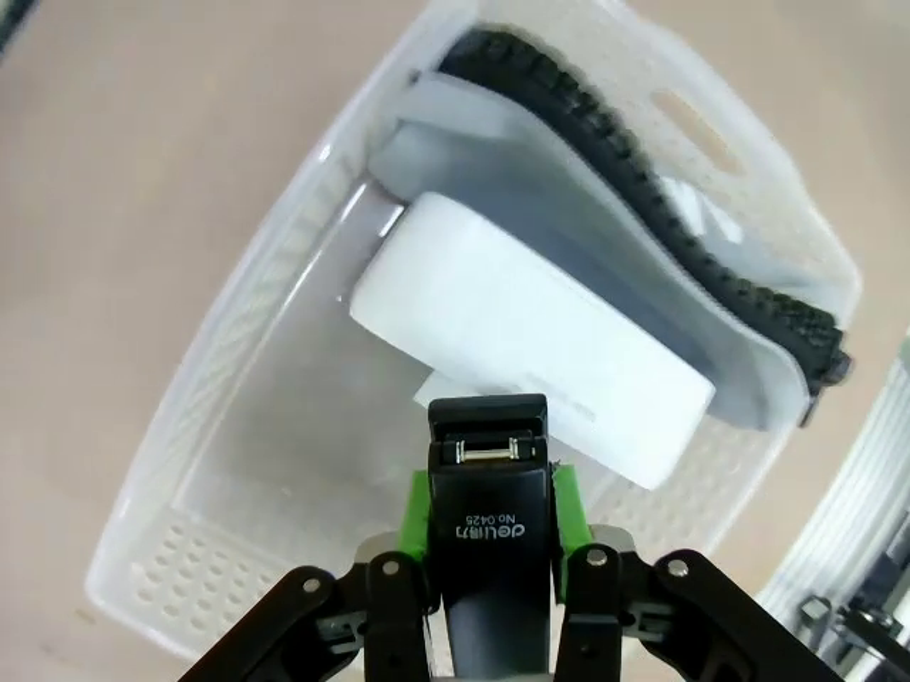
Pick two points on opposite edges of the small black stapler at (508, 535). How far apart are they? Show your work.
Physical span ≈ 3.0 cm
Edges: (428, 541), (554, 532)
Apparent span = sqrt((554 - 428)^2 + (541 - 532)^2) = 126 px
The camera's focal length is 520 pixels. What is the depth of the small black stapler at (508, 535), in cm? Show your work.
Distance = focal length * physical span / apparent span = 520 * 3.0 / 126 = 12.4 cm
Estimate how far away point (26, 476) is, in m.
0.197
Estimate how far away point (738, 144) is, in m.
0.168
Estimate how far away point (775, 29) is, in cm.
23.6
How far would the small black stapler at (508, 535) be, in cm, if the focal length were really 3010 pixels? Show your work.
Distance = focal length * physical span / apparent span = 3010 * 3.0 / 126 = 71.7 cm
